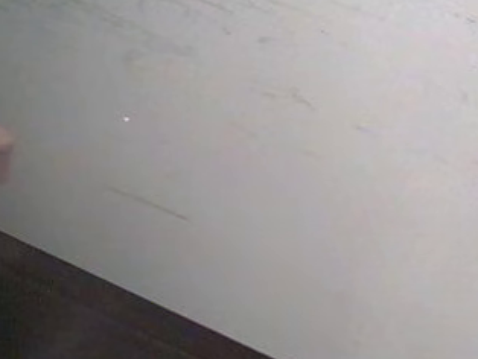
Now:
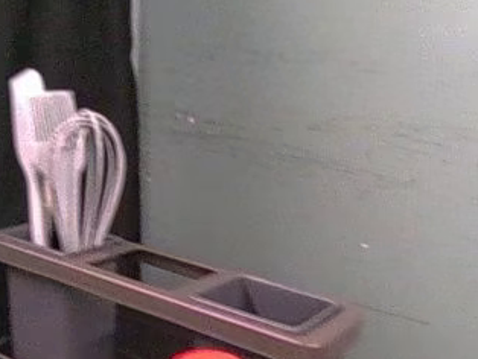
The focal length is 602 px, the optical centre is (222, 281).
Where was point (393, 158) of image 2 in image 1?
[169, 16]
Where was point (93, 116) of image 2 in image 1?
out of view
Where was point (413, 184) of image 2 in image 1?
[188, 52]
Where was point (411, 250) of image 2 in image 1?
[177, 131]
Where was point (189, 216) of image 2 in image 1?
out of view
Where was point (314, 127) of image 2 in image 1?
out of view
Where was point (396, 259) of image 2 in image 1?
[159, 140]
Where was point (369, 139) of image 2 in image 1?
out of view
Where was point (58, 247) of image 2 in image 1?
out of view
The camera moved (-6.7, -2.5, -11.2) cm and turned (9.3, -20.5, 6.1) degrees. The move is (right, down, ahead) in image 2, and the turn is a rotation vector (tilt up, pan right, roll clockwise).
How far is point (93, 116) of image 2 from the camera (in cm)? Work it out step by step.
Match in image 1: out of view, so can't triangulate
Estimated depth ≈ 34.7 cm
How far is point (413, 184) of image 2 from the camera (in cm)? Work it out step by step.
Match in image 1: (188, 52)
Lens distortion: small
Without the rotation = (188, 52) rotated by (-9.3, 20.5, -6.1) degrees = (386, 146)
Shift in y = 146 - 184 = -38 px
Pixels from centre = 146 - 281 = -135 px
Depth = (focal length × move down - pixels from centre × move ahead) / shift = (602 × (-2.5) - (-135) × (-11.2)) / (-38) = (-1505 - 1512) / (-38) = -3017 / (-38) = 79.4 cm
